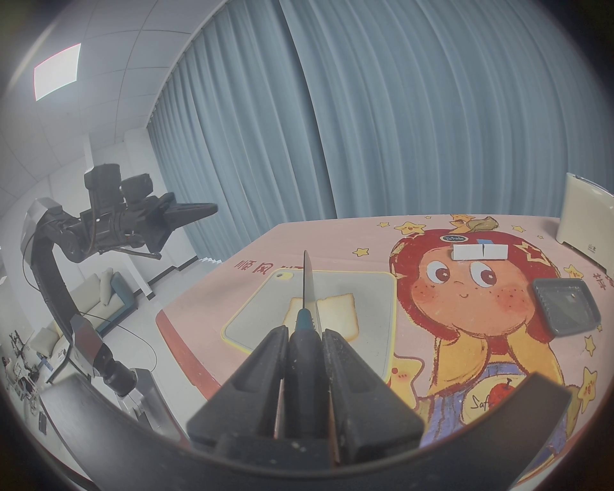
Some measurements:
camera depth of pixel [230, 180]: 150 centimetres
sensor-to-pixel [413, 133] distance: 67 centimetres
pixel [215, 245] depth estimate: 232 centimetres
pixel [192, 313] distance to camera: 30 centimetres
